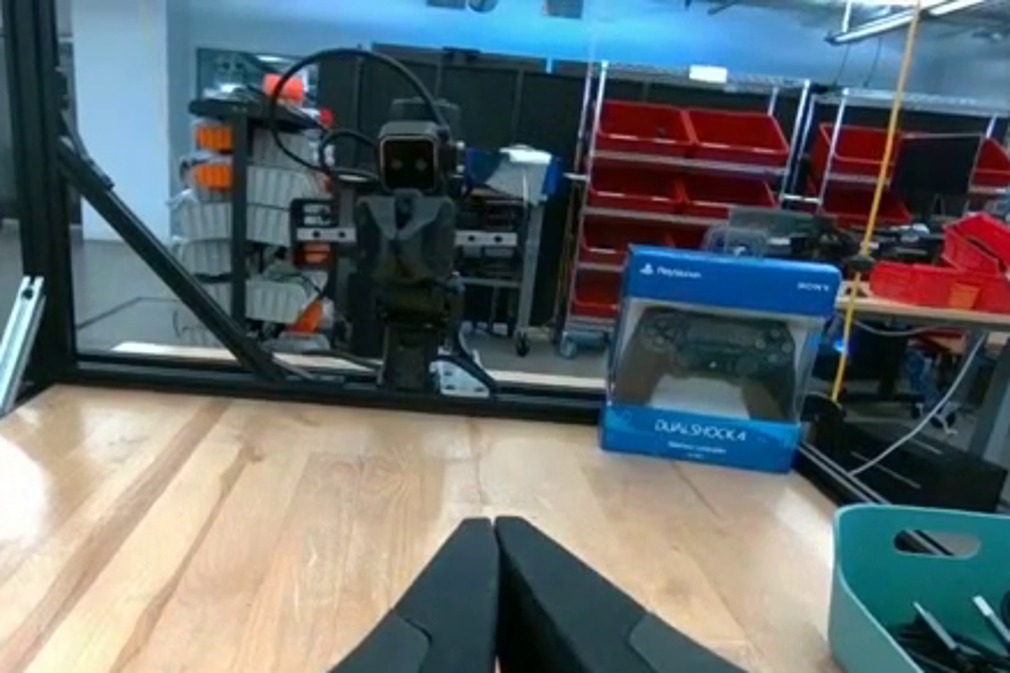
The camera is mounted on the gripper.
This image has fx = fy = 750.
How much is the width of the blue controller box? around 16.5 centimeters
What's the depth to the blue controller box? around 63.2 centimeters
